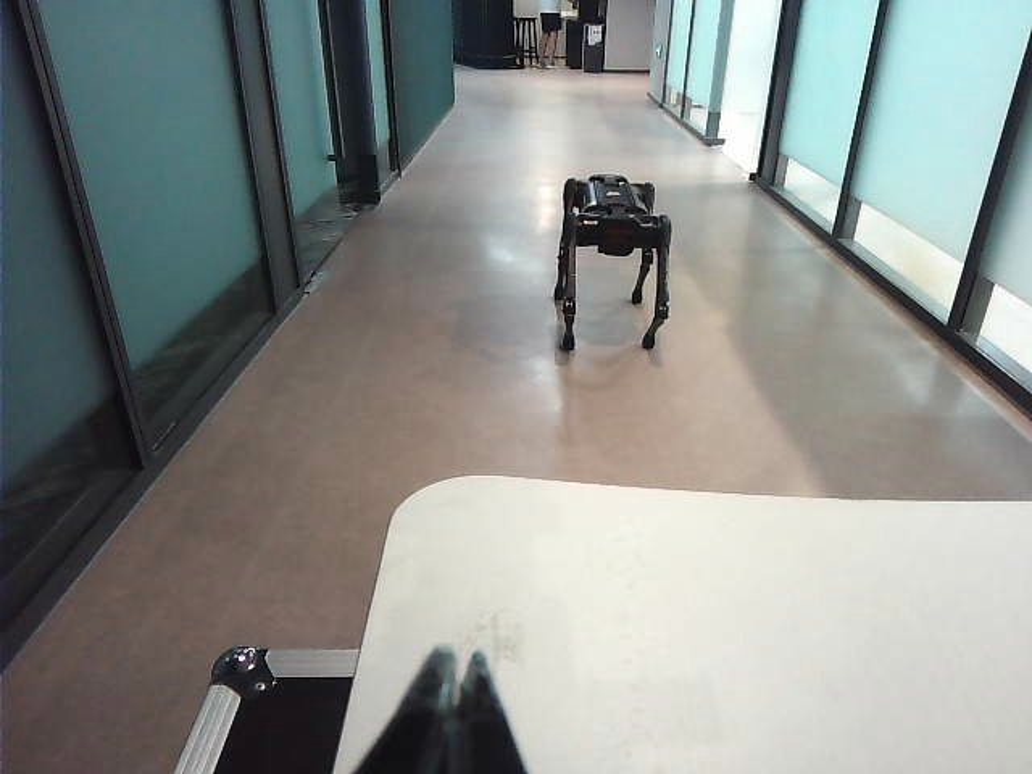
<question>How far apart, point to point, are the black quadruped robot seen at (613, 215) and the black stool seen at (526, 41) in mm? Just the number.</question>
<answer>6237</answer>
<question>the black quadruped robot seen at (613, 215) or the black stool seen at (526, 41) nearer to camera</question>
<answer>black quadruped robot</answer>
